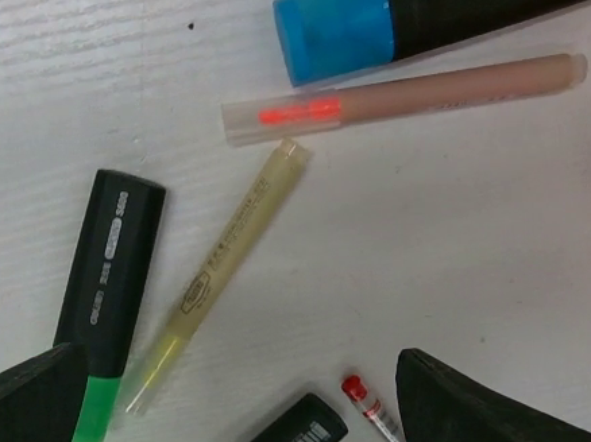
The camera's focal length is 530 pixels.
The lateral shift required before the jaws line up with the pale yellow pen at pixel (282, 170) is 0.5 in to the right.
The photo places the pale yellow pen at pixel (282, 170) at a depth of 7.0 in.
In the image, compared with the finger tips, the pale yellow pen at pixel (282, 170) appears higher.
